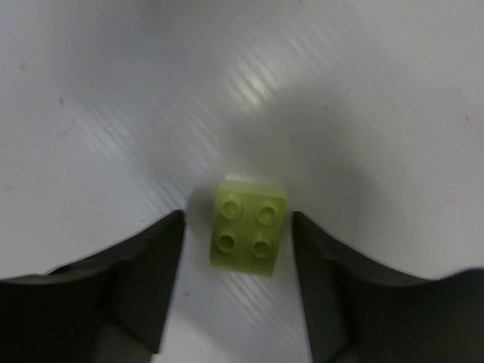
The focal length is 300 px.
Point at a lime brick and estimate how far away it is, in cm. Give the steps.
Pixel: (249, 227)
Edges: (239, 272), (255, 182)
Size in the image = sqrt((255 - 239)^2 + (272 - 182)^2) = 91 px
Actual size: about 4.3 cm
Distance from the camera = focal length * actual size / size in the image = 300 * 4.3 / 91 = 14.2 cm
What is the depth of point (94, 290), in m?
0.064
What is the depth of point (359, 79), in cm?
13.5
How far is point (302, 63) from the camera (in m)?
0.136
